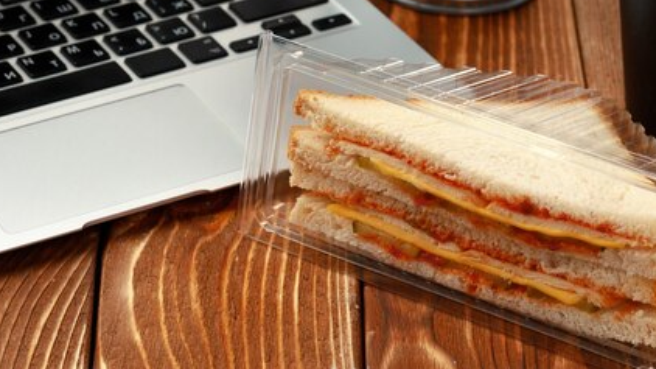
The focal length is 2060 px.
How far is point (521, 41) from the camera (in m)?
0.926
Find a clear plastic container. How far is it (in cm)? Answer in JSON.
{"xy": [496, 215], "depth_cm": 74.8}
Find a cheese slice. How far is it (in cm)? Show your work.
Location: (484, 210)
Opposite edges: (356, 158), (624, 248)
Size in the image = √((624 − 356)² + (248 − 158)²) = 283 px
Actual size ≈ 10.5 cm
Distance from the camera = focal length × actual size / size in the image = 2060 × 10.5 / 283 = 76.4 cm
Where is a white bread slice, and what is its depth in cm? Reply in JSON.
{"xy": [504, 165], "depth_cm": 74.9}
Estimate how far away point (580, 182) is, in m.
0.740
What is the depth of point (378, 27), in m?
0.896
